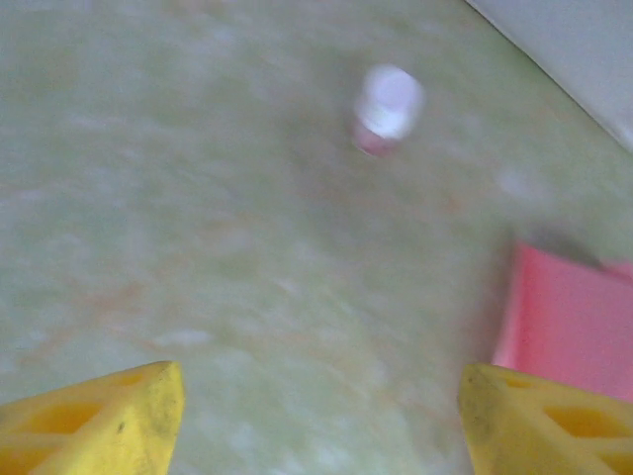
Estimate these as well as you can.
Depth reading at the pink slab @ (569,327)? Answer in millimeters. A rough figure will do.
225
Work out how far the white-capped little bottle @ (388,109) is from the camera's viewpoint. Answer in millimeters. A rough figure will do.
192
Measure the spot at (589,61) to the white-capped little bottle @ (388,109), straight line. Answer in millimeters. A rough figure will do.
135
